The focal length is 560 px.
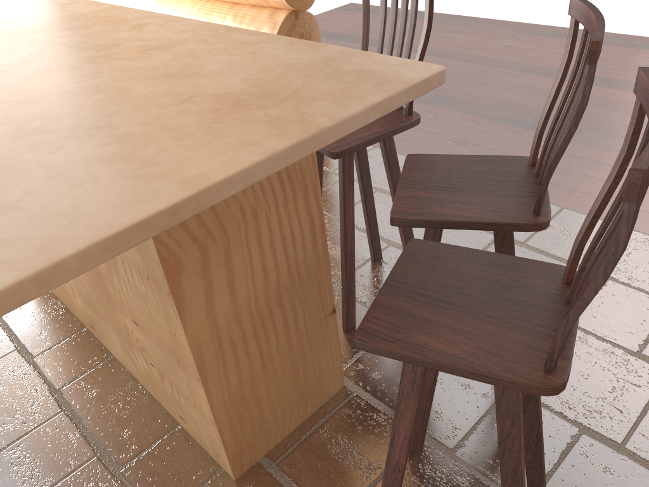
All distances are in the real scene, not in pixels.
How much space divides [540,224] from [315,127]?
70 cm

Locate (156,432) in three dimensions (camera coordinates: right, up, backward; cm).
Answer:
(-63, -70, -209)

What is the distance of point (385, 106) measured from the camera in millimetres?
1206

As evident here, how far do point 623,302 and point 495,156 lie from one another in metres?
1.09

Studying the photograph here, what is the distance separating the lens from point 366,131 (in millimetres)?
2029

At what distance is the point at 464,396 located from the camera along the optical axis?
208 centimetres

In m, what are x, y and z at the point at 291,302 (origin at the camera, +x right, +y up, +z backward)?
(-0.10, -0.19, -1.77)

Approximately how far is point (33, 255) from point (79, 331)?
1942 millimetres

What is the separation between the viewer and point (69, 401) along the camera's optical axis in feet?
7.42

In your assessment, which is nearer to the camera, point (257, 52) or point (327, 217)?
point (257, 52)

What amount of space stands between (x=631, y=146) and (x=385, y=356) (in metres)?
0.63

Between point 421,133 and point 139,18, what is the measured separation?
2299 mm

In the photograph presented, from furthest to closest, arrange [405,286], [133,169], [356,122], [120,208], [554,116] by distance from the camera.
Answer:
[554,116] → [405,286] → [356,122] → [133,169] → [120,208]

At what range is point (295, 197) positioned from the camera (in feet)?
5.29

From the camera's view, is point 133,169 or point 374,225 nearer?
point 133,169

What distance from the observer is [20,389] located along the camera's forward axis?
7.68 ft

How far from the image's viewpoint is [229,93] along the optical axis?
1322 mm

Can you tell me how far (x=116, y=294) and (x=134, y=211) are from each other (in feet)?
3.42

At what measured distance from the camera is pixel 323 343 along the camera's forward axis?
6.47 ft

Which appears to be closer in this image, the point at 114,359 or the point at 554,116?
the point at 554,116

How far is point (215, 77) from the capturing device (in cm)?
143

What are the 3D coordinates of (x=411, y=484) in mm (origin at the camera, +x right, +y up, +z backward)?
(280, -778, -1819)

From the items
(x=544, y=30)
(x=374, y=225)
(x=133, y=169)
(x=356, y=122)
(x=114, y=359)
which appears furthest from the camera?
(x=544, y=30)
